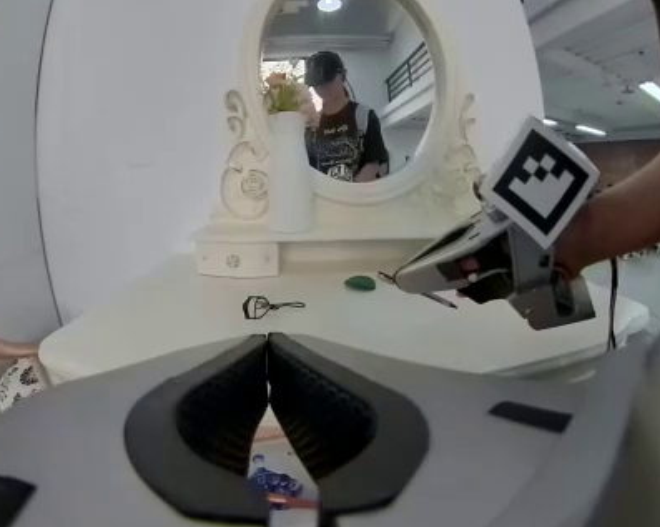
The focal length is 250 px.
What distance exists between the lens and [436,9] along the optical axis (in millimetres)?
458

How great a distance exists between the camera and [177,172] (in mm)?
522

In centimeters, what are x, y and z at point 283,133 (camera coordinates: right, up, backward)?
(-8.2, 24.9, -43.4)

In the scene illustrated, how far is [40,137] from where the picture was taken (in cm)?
40.5

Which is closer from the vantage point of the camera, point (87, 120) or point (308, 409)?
point (308, 409)

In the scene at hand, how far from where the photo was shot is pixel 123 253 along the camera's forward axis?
574 mm

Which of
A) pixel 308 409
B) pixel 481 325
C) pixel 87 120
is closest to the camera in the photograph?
pixel 308 409

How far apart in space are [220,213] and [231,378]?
1.775 ft

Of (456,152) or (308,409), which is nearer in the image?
(308,409)

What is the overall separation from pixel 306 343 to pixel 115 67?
2.801 feet

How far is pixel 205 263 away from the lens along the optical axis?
0.469 meters

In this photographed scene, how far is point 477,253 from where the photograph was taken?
0.200m

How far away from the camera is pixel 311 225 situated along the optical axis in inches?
20.37

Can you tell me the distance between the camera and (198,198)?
551 mm

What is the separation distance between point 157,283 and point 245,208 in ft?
0.850

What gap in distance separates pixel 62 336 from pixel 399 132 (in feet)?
2.576

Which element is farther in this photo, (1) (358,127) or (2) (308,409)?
(1) (358,127)

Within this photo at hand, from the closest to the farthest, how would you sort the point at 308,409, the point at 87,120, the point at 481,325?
1. the point at 308,409
2. the point at 481,325
3. the point at 87,120

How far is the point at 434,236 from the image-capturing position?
0.517m

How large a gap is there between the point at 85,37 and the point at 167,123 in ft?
1.564

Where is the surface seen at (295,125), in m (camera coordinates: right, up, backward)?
(-0.059, 0.264, -0.432)

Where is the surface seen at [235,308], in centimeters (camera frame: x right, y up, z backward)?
(-14.4, -7.3, -37.2)

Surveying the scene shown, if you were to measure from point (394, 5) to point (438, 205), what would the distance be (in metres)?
0.549
